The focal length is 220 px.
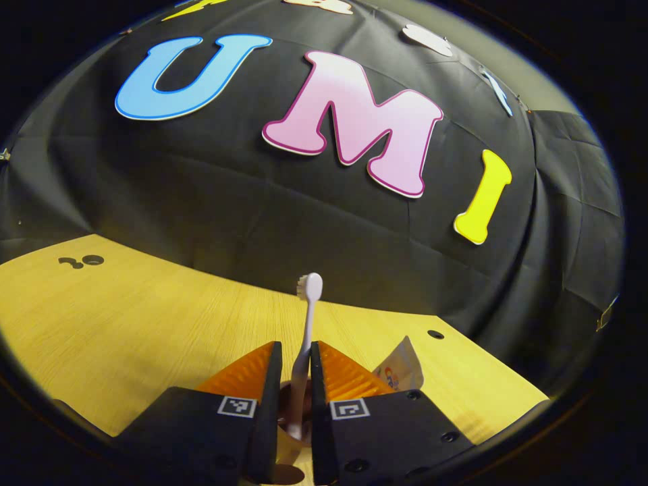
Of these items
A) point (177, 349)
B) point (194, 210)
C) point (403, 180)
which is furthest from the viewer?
point (403, 180)

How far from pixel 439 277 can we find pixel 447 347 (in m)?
0.230

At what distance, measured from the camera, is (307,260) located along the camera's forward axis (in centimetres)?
44.1

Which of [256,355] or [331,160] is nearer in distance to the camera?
[256,355]

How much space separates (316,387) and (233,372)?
0.043m

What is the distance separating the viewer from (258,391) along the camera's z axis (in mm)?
72

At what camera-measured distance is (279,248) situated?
0.418 meters

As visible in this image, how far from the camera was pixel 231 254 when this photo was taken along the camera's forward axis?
403mm

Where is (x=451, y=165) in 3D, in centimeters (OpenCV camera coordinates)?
(31.9, -21.5, 43.7)

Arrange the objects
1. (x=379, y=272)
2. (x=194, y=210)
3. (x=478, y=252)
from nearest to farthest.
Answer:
(x=194, y=210)
(x=379, y=272)
(x=478, y=252)

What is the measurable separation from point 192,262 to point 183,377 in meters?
0.304

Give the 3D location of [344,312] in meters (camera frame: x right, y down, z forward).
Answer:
(0.049, 0.177, 0.465)

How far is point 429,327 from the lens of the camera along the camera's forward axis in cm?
49.0

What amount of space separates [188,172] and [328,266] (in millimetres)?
352

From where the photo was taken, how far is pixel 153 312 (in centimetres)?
22.3

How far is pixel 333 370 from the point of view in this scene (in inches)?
3.83

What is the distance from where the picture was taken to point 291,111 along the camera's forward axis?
320 mm

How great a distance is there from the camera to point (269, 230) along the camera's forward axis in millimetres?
400

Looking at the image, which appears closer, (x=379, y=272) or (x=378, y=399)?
(x=378, y=399)

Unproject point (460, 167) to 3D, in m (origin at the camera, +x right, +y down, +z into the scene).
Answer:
(0.354, -0.220, 0.443)

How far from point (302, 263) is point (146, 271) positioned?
12.75 inches

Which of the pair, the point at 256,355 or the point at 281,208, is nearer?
the point at 256,355

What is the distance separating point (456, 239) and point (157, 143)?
738mm
